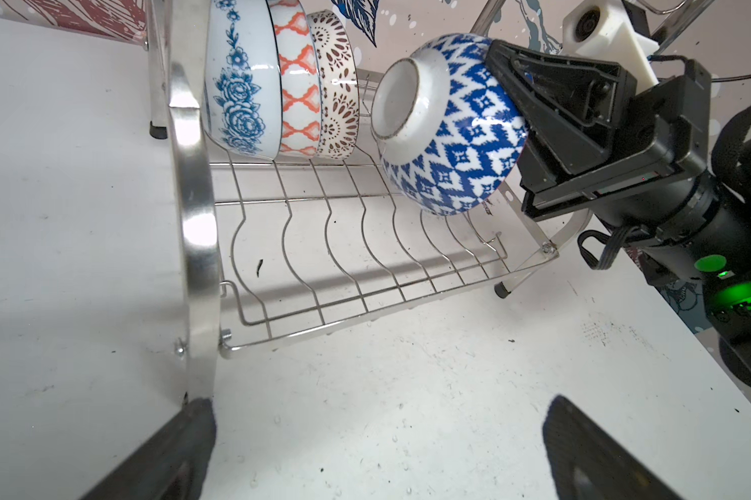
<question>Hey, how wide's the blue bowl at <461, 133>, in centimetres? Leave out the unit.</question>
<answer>8</answer>
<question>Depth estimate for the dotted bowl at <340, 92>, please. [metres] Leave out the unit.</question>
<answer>0.25</answer>
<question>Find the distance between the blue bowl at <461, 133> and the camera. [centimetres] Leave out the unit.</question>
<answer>19</answer>
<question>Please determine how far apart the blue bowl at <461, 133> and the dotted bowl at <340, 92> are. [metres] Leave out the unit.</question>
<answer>0.10</answer>
